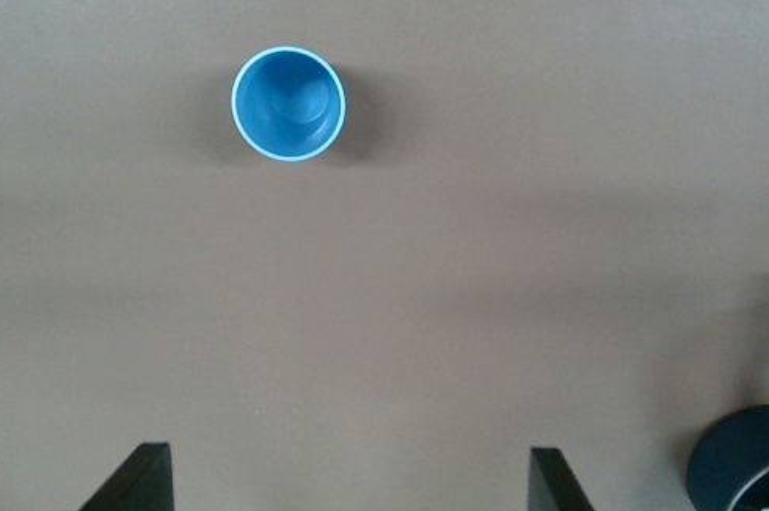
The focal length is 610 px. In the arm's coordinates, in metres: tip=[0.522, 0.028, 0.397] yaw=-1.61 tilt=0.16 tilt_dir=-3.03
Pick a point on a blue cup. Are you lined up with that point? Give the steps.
Blue cup: pixel (289, 104)
Going straight down, the gripper lands at: (368, 187)
Error right in the image ≈ -0.066 m
Error up in the image ≈ 0.075 m
Image right, in the arm's axes = (cos(yaw), sin(yaw)) = (cos(-1.61), sin(-1.61)) = (-0.039, -0.999)
Image up, in the arm's axes = (-sin(yaw), cos(yaw)) = (0.999, -0.039)
Move = error right · image right + error up · image up = -0.066 · (-0.039, -0.999) + 0.075 · (0.999, -0.039) = (0.077, 0.063) m
Goal = tip + move = (0.522, 0.028) + (0.077, 0.063) = (0.599, 0.091) m
Length of the move = √(0.077² + 0.063²) = 0.099 m
Lined up (within 0.02 m)? 0.099 ≥ 0.02, so no
